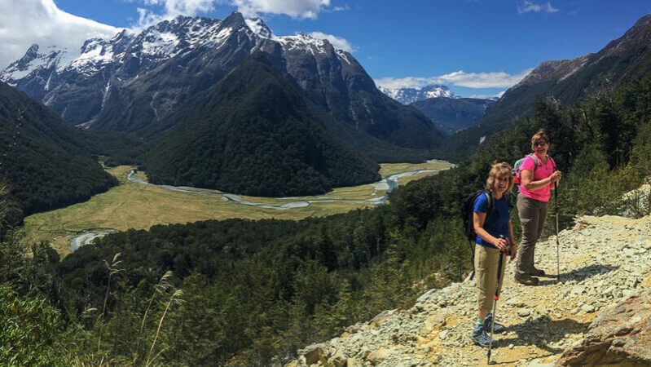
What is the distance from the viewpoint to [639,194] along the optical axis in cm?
1276

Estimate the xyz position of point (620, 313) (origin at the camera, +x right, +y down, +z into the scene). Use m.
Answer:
(3.84, 1.69, 4.80)

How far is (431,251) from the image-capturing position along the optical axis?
2414cm

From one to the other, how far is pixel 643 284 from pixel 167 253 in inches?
2550

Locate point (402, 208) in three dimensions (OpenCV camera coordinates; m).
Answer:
(11.16, 3.62, 53.66)

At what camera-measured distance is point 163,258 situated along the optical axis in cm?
6062

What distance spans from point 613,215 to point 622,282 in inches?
267

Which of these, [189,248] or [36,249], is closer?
[36,249]

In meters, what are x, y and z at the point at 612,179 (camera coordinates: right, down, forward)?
(12.82, -0.20, 16.47)

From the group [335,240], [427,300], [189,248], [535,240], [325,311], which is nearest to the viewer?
[535,240]

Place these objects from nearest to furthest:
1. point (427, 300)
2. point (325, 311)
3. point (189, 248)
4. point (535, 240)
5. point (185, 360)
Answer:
point (535, 240), point (427, 300), point (185, 360), point (325, 311), point (189, 248)

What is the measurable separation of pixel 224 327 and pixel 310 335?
4.12 m

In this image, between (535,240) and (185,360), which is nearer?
(535,240)

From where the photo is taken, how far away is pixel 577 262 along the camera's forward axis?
8.12m

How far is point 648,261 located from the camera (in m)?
6.43

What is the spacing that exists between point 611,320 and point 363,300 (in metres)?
10.7

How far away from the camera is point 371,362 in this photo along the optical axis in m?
7.61

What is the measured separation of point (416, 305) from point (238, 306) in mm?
10744

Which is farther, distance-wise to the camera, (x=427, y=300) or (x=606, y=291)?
(x=427, y=300)

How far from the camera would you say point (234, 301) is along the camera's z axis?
1778 cm

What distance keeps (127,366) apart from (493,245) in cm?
716

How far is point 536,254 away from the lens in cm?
960

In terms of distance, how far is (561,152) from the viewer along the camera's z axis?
4784cm
